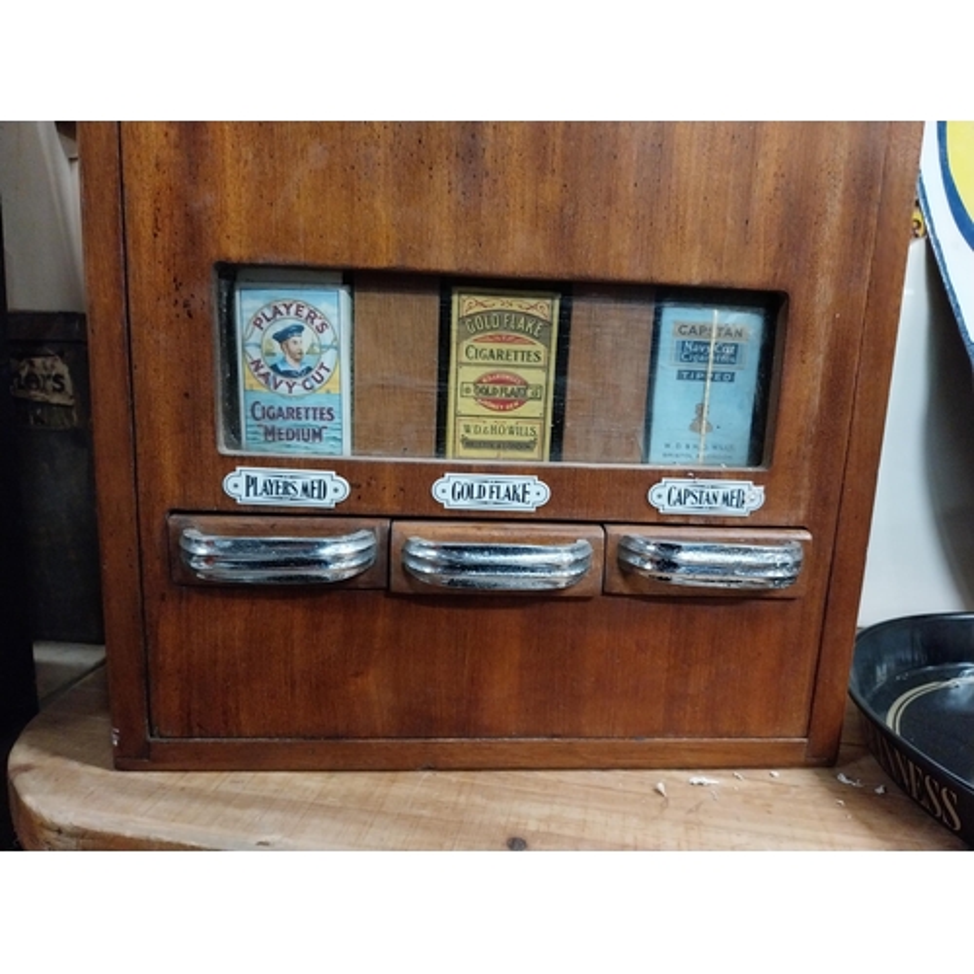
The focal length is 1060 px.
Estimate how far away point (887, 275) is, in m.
0.444
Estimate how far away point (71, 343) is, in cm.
58.3
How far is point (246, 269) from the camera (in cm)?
44.3
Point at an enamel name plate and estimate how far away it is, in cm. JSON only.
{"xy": [285, 487], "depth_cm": 44.9}
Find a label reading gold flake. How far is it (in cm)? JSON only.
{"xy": [501, 374], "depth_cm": 46.3}
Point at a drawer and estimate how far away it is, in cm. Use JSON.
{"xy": [277, 550], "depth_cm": 44.6}
